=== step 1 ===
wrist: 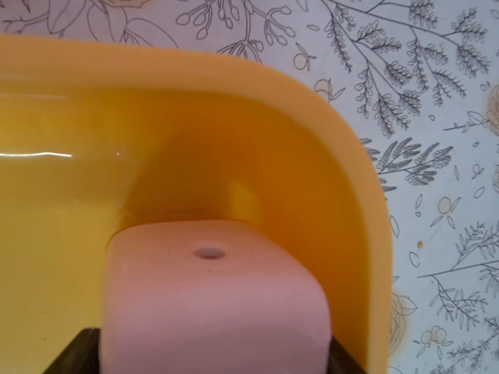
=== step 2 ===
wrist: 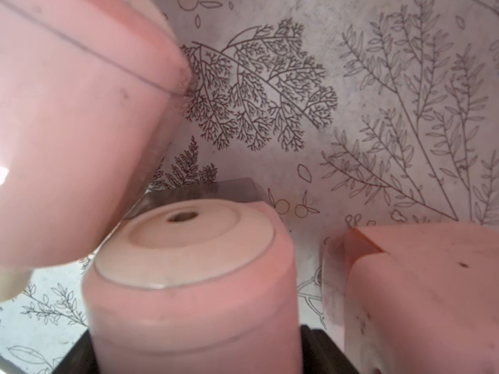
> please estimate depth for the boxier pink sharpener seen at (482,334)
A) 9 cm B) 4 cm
A
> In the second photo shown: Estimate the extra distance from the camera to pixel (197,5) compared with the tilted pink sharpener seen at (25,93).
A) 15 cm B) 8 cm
B
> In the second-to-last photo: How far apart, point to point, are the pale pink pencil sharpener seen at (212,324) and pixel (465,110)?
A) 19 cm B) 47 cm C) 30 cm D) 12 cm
A
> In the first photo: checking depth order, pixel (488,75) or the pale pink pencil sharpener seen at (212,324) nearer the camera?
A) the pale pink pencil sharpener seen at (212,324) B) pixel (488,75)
A
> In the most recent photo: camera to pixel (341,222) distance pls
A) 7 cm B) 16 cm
B
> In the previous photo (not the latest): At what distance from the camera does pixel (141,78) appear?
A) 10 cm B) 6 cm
B
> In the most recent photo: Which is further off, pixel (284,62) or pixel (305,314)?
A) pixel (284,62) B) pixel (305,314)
B
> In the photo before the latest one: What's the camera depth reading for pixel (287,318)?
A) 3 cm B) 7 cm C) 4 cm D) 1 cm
B
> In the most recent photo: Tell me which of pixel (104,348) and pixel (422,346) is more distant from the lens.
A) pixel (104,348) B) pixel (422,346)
B
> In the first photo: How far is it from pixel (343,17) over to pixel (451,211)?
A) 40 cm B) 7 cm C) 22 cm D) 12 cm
D
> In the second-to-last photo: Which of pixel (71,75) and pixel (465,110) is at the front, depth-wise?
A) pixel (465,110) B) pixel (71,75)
B
